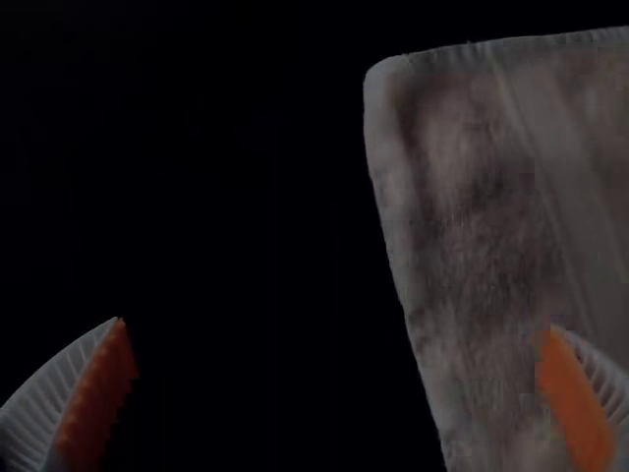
camera range to point [552, 150] ... 21 cm.
viewer distance to point [606, 268] ... 19 cm.
point [473, 157] camera depth ... 21 cm.
point [422, 70] distance from lens ... 22 cm.
point [590, 270] range from camera ... 19 cm.
point [594, 152] to point [606, 268] straight line ... 5 cm.
